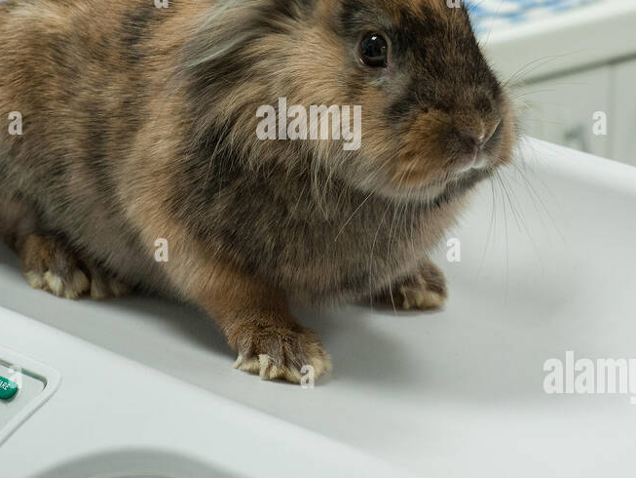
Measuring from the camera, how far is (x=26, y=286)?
944mm

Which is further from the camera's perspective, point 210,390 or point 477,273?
point 477,273

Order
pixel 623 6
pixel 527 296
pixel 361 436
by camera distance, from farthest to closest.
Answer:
pixel 623 6 → pixel 527 296 → pixel 361 436

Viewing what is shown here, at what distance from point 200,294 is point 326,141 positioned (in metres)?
0.13

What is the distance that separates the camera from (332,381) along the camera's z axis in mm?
853

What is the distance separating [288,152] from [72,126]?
0.18 meters

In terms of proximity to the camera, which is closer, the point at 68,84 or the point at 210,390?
the point at 210,390

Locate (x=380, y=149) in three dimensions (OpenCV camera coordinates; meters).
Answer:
(0.03, -0.05, 0.81)

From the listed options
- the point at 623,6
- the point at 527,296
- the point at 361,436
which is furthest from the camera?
the point at 623,6

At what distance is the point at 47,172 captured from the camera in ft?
3.18

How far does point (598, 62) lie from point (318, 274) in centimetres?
84

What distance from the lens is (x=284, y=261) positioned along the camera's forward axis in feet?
2.92

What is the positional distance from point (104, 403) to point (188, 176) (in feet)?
0.59

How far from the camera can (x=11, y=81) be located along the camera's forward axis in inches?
38.4

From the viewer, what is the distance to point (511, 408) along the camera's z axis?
0.82 meters

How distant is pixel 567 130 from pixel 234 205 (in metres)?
0.85

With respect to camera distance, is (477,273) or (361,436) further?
(477,273)

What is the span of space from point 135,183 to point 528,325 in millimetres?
246

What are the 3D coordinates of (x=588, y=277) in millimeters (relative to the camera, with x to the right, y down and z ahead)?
(163, 23, 924)

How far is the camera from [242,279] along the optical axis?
0.89 metres

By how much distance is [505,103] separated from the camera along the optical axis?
847mm

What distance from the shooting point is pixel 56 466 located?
738mm

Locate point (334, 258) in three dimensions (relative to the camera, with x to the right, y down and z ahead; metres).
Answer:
(0.01, 0.01, 0.89)
